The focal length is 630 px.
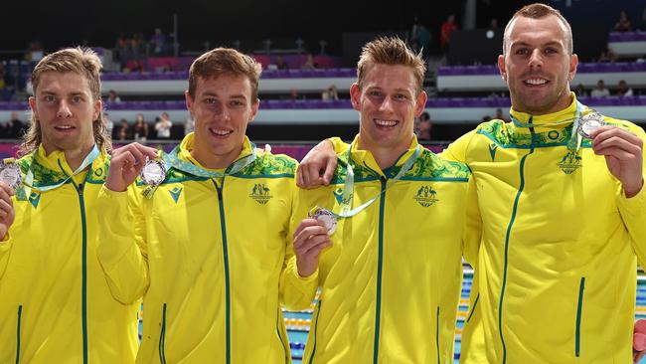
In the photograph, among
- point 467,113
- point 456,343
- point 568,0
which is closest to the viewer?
point 456,343

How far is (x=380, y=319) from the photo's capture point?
86.4 inches

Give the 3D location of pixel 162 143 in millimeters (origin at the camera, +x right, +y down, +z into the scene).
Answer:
(-3197, -762, 12602)

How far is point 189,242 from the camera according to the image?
7.46ft

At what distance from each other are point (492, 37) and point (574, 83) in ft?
7.46

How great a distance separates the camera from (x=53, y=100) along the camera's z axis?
2449 mm

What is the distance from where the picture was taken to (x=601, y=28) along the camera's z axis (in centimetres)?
1541

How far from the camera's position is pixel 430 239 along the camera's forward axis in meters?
2.25

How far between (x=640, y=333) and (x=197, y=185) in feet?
5.46

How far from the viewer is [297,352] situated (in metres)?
5.25

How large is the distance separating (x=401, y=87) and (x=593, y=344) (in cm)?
112

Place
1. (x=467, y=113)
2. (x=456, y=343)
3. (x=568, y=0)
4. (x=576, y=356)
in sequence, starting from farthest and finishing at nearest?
(x=568, y=0), (x=467, y=113), (x=456, y=343), (x=576, y=356)

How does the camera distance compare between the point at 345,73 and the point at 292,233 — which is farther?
the point at 345,73

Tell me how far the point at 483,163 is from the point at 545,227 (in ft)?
1.11

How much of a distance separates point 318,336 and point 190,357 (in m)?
0.46

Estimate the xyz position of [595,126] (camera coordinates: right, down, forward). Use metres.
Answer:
(0.92, -0.19, 2.13)

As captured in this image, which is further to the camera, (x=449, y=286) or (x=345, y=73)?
(x=345, y=73)

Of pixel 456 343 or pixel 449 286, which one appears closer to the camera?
pixel 449 286

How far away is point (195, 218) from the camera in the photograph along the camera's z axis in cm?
229

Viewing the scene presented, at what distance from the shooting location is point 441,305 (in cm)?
225

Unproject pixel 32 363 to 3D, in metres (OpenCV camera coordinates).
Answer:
(-1.07, 0.67, 2.33)

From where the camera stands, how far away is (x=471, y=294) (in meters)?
2.47

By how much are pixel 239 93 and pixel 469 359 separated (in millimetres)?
1314
